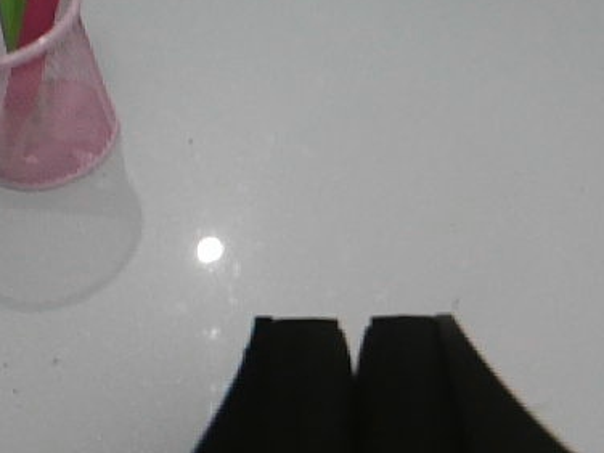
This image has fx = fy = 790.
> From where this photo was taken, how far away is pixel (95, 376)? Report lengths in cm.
39.3
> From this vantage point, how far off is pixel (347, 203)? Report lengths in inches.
17.4
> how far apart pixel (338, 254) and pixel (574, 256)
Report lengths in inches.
4.9
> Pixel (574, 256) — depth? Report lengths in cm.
41.7
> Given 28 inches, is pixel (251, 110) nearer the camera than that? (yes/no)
Yes.
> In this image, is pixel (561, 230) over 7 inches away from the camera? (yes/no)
Yes.
